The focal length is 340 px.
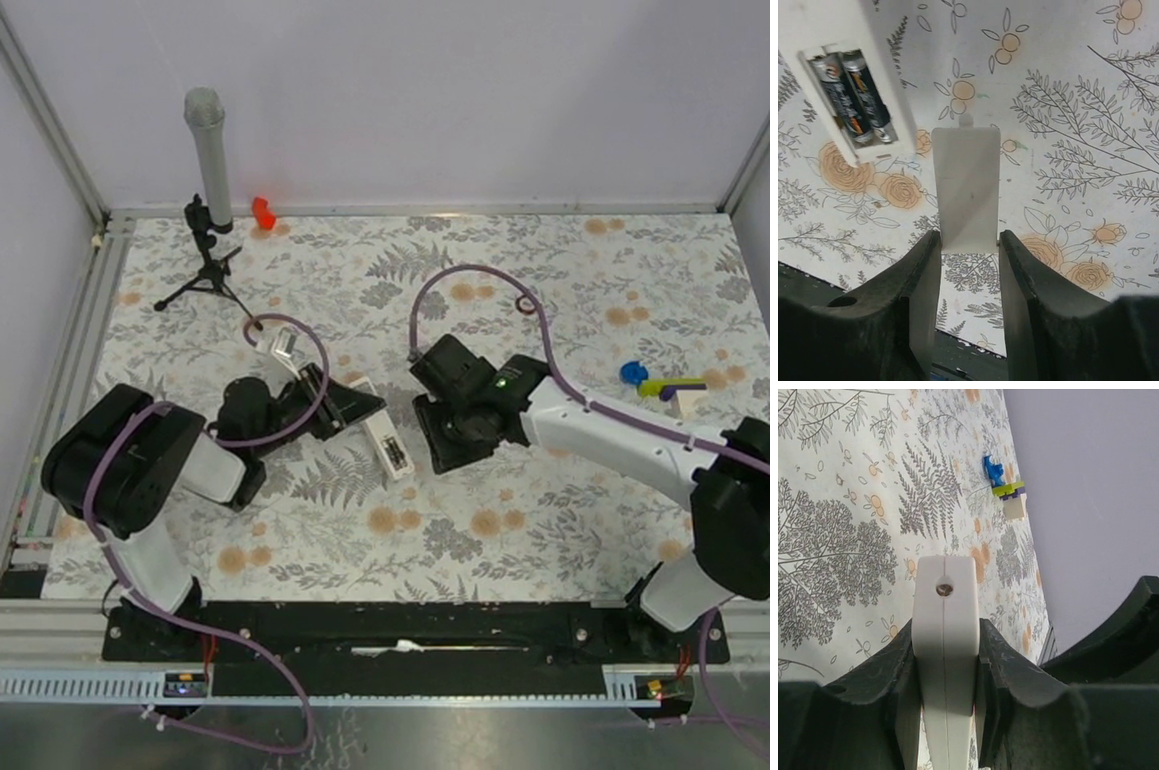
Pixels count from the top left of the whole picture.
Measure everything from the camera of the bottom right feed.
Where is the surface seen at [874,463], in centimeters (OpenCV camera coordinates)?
(-7.1, -8.6, 25.4)

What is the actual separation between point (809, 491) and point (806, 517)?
0.053 ft

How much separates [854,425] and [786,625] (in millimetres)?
152

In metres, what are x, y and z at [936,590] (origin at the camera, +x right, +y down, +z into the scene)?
(-0.010, 0.003, 0.110)

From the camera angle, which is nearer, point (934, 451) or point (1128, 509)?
point (934, 451)

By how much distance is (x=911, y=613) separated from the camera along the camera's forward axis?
0.271 meters

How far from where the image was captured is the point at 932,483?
34.1cm

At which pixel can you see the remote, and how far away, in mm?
(945,619), 103 mm

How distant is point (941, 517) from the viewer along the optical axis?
0.350m

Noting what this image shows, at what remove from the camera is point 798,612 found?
173 millimetres

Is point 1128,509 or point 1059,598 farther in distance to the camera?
point 1059,598

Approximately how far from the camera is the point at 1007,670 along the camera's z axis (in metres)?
0.089

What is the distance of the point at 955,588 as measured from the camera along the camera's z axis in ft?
0.362

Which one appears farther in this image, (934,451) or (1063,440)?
(1063,440)

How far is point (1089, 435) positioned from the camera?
69.7 cm

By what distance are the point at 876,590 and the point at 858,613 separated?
0.025 meters

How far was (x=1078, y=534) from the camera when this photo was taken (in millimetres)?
755

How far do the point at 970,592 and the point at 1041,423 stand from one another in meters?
0.711
